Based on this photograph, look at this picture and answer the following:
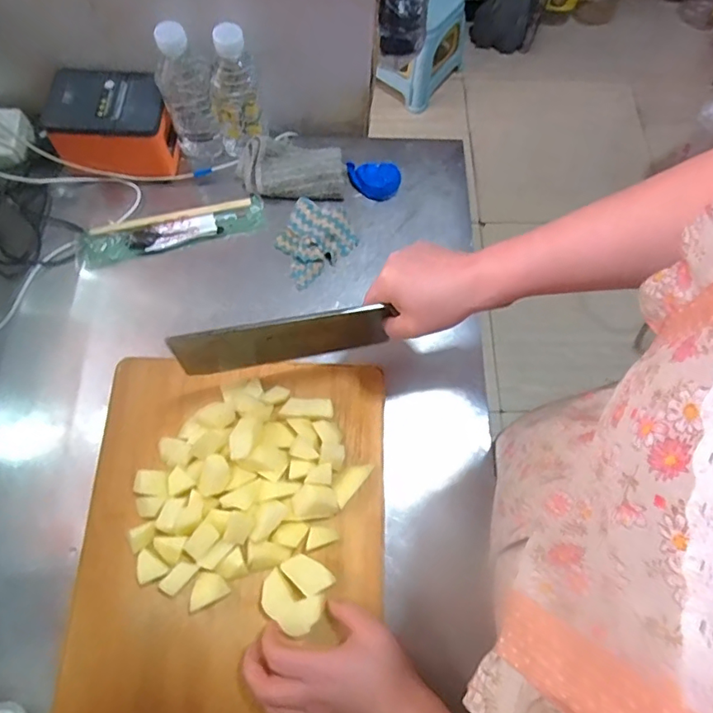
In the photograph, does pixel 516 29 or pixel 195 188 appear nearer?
pixel 195 188

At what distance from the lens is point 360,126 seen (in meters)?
0.71

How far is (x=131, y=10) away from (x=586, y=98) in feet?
5.30

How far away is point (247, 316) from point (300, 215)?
14.7cm

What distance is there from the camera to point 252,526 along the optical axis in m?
0.50

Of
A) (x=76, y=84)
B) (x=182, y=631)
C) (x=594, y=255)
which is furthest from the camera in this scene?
(x=76, y=84)

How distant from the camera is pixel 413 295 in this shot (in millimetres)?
433

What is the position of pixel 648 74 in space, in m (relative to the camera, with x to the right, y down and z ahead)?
(0.983, -0.950, 1.750)

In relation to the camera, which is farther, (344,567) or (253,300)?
(253,300)

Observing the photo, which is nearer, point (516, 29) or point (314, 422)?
point (314, 422)

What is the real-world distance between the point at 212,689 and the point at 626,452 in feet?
1.45

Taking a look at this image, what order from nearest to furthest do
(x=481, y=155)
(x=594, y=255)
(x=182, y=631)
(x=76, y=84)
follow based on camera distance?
1. (x=594, y=255)
2. (x=182, y=631)
3. (x=76, y=84)
4. (x=481, y=155)

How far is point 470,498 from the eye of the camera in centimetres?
56.6

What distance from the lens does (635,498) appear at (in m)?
0.22

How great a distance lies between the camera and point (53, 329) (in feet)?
1.95

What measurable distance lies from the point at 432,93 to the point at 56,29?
55.03 inches

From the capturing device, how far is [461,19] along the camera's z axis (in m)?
1.61

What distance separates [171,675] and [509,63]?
6.381 feet

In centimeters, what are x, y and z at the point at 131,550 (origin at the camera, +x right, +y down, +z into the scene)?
(-22.0, 19.0, 50.9)

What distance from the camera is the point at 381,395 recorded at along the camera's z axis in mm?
575

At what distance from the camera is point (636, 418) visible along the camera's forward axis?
23.0 centimetres

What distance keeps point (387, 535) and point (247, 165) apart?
0.48 meters

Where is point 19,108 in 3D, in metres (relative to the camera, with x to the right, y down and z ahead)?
(-0.431, -0.317, 0.664)
